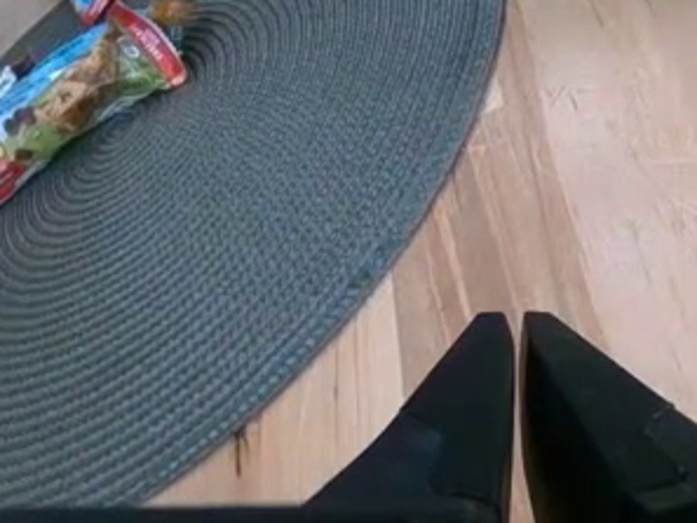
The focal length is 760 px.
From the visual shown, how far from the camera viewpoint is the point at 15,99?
355mm

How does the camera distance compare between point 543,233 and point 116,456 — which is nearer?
point 543,233

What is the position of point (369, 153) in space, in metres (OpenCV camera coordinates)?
(0.007, -0.035, 0.247)

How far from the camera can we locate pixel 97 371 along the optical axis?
265mm

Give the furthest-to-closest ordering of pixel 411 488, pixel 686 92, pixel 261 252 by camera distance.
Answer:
pixel 261 252 > pixel 686 92 > pixel 411 488

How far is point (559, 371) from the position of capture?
8.1 centimetres

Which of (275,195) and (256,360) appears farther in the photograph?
(275,195)

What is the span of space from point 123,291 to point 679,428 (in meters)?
0.240

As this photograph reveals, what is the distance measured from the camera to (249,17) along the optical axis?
0.344m

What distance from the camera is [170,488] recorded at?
221 mm

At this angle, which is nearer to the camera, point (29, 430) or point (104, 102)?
point (29, 430)

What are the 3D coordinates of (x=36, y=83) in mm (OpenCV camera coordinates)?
(-138, -80, 353)

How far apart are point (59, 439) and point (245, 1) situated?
0.207 m

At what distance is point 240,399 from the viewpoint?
0.727ft

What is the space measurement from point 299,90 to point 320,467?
0.488 ft

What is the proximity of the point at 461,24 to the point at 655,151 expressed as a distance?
0.094 meters

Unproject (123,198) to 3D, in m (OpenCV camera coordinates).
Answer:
(-0.089, -0.026, 0.317)

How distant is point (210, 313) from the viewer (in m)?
0.249

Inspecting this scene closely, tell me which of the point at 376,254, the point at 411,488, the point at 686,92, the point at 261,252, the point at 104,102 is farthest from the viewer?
the point at 104,102

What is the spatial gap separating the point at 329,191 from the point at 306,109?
47 mm

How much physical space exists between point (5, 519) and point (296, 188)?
0.735ft

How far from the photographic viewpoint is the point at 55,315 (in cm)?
29.8

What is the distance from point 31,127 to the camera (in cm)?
34.7
